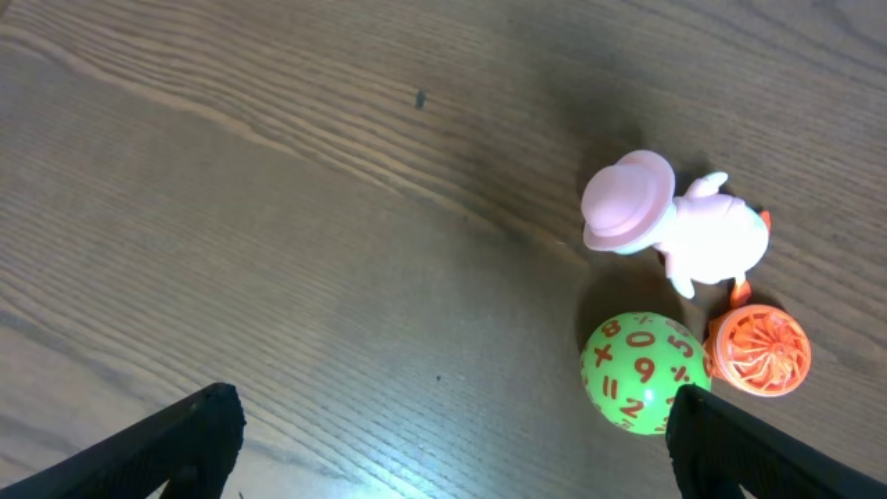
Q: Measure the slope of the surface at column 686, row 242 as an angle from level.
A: 32 degrees.
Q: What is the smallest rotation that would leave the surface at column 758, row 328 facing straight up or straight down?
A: 14 degrees.
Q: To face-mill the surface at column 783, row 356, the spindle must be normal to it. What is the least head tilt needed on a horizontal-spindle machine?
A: 82 degrees.
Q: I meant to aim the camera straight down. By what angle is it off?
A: 12 degrees.
